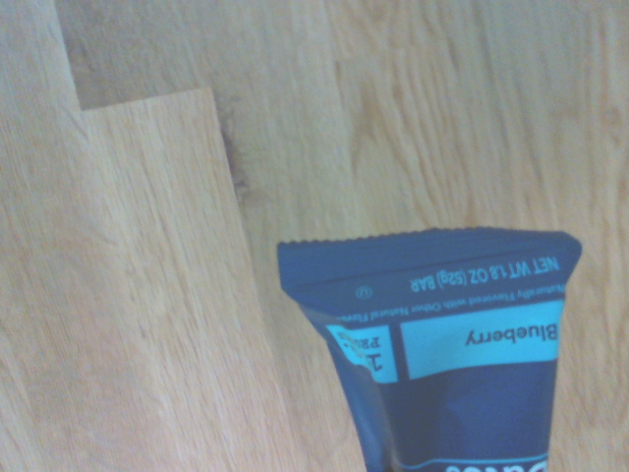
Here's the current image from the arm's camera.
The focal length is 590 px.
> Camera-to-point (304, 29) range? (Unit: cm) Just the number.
24.0
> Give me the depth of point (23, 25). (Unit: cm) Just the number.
22.7
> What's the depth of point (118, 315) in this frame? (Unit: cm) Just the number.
24.7
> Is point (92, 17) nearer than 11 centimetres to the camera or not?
nope
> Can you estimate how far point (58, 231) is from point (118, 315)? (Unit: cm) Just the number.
4.1
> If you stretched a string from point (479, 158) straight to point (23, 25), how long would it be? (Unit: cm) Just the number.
18.9
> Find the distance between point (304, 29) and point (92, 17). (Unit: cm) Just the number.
8.1
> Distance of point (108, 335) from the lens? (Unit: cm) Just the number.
24.8
